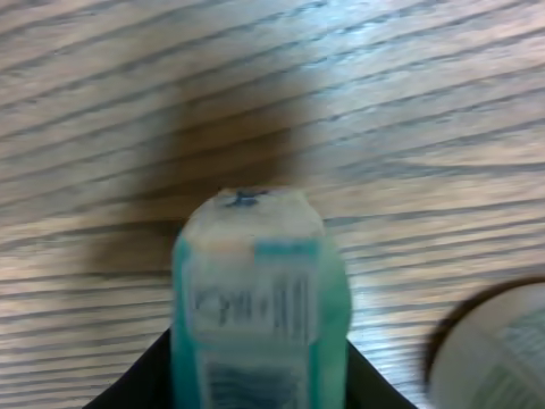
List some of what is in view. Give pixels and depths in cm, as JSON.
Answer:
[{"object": "pack", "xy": [260, 307], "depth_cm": 6.1}]

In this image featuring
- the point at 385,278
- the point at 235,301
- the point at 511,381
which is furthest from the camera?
the point at 385,278

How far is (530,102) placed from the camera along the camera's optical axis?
9.8 centimetres

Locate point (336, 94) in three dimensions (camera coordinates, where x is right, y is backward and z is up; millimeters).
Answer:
(16, -95, 28)

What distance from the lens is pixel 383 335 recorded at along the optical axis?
116 millimetres

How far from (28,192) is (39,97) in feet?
0.086

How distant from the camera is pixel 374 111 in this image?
9.7cm

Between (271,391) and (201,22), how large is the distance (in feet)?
0.272

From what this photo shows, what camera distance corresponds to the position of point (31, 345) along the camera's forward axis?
11.2 centimetres

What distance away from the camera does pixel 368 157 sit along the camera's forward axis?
0.100m

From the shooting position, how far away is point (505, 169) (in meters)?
0.103

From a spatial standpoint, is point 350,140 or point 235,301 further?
point 350,140

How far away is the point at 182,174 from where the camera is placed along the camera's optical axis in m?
0.099

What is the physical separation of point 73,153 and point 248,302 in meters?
0.068

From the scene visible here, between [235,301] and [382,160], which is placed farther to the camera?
[382,160]

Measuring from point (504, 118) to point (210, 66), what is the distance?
3.06 inches

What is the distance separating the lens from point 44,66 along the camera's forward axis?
0.295 ft

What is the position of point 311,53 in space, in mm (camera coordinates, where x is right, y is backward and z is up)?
(10, -92, 38)
